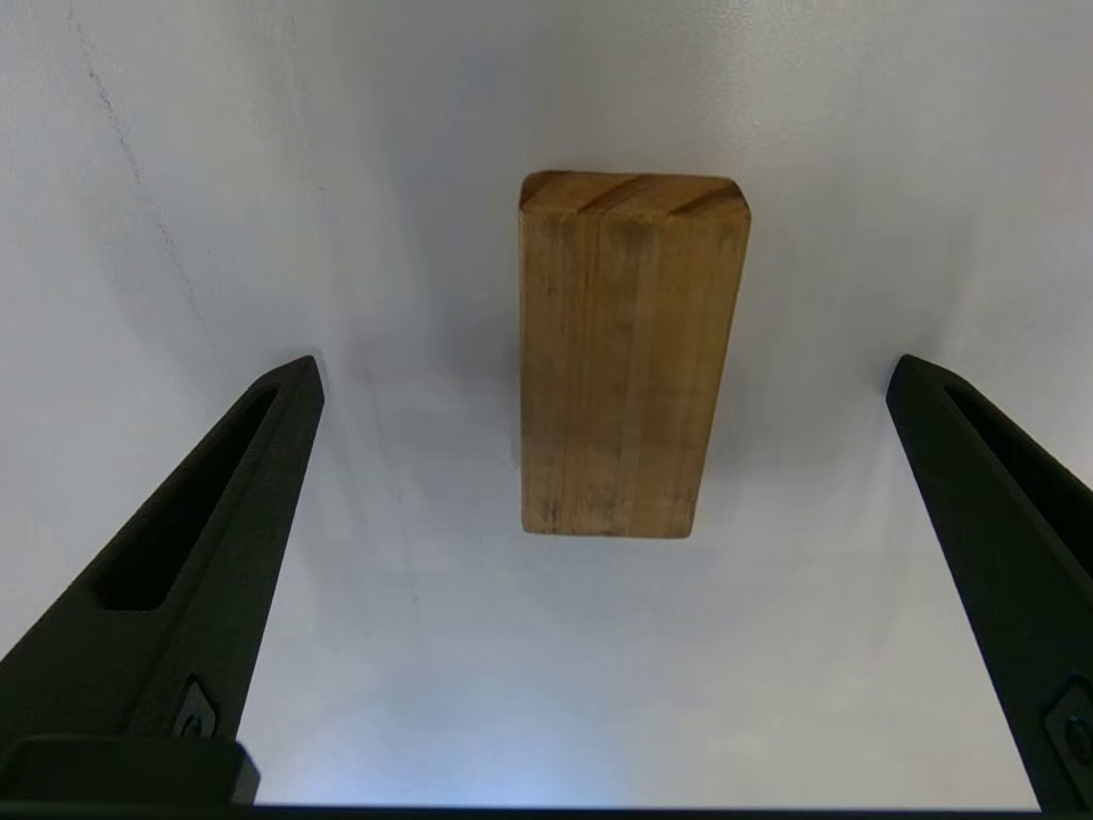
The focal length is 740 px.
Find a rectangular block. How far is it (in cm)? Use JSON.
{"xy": [632, 237], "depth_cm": 10.4}
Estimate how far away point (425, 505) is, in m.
0.174
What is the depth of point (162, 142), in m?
0.123
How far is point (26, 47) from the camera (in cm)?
11.4
